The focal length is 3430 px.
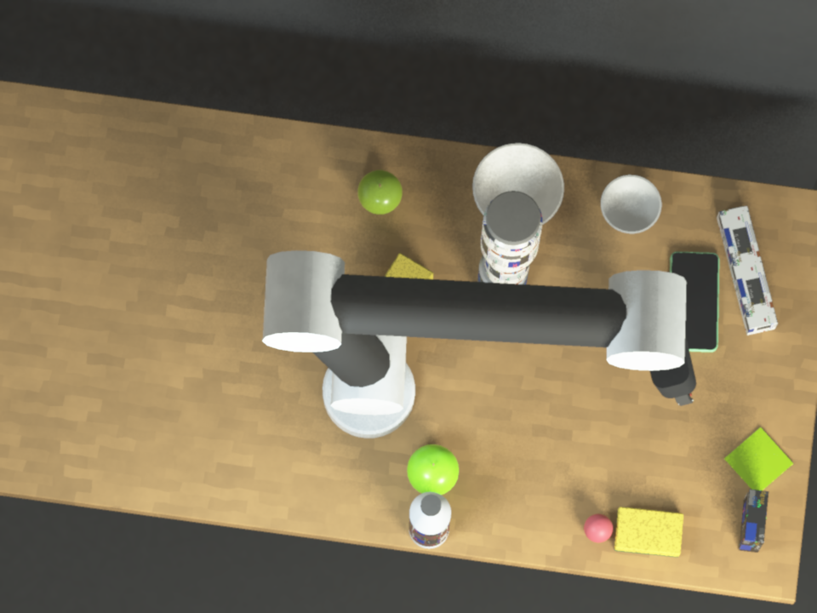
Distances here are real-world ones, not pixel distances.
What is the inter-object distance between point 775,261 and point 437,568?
1.083m

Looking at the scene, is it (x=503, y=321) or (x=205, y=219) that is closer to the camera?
(x=503, y=321)

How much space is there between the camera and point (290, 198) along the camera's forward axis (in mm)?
5250

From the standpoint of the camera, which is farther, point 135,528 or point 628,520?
point 135,528

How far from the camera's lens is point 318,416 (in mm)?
5166

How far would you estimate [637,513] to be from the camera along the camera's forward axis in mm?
5109

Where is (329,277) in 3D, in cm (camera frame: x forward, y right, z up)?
(461.9, -10.6, 3.8)

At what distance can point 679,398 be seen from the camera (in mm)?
4859

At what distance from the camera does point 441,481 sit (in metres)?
5.079

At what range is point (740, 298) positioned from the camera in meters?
5.187

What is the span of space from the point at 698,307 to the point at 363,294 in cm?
76.9

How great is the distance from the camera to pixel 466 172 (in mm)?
5264

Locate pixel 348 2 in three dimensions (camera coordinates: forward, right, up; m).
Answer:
(5.262, -0.092, 0.466)

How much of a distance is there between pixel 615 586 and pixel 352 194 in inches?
43.79

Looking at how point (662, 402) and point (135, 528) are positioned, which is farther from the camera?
point (135, 528)

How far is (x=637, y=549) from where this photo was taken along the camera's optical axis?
16.721 feet

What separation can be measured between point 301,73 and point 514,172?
0.535m
